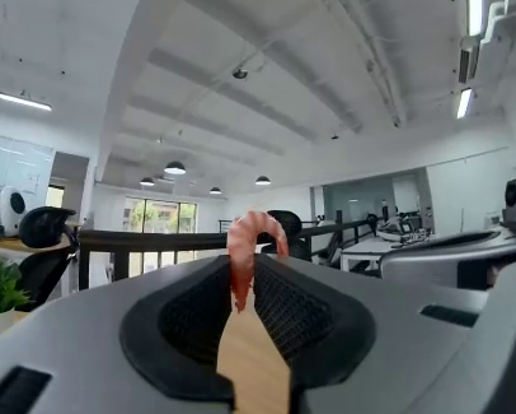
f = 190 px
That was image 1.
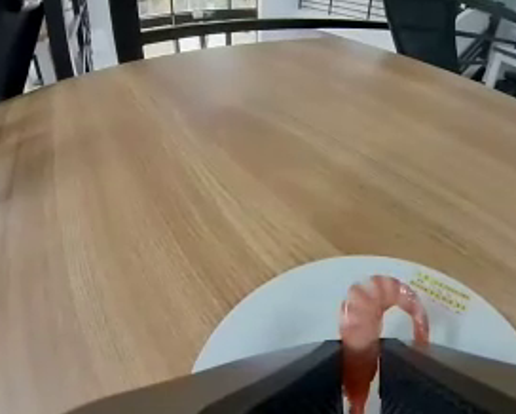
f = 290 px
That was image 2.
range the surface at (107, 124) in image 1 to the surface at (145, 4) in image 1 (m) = 1.80
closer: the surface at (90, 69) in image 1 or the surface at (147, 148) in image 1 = surface at (90, 69) in image 1
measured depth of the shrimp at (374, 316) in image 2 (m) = 0.10
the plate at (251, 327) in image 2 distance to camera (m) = 0.14
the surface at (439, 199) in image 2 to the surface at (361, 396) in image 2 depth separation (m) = 0.10
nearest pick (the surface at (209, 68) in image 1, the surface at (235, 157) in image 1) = surface at (209, 68) in image 1
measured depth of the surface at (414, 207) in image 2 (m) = 0.19
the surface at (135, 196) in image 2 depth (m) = 0.22
